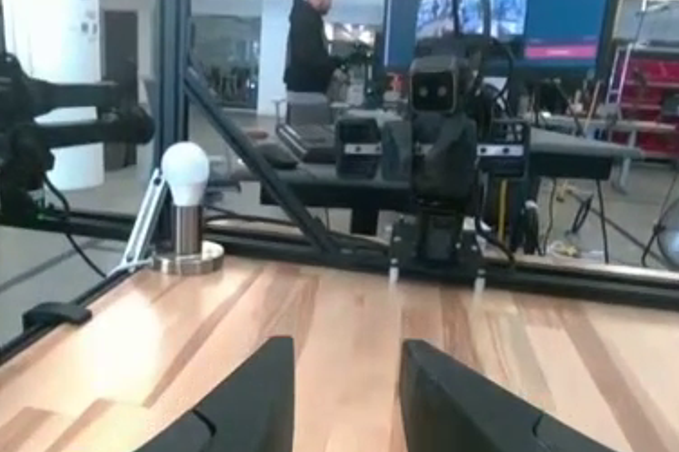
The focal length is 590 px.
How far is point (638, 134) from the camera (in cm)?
501.7
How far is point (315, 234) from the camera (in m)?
0.800
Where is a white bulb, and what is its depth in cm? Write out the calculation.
Location: (186, 160)
Edges: (185, 141), (185, 205)
Apparent span = 205 - 141 = 64 px
Physical span ≈ 7.8 cm
Depth = focal length × physical span / apparent span = 590 × 7.8 / 64 = 71.9 cm
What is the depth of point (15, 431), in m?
0.405
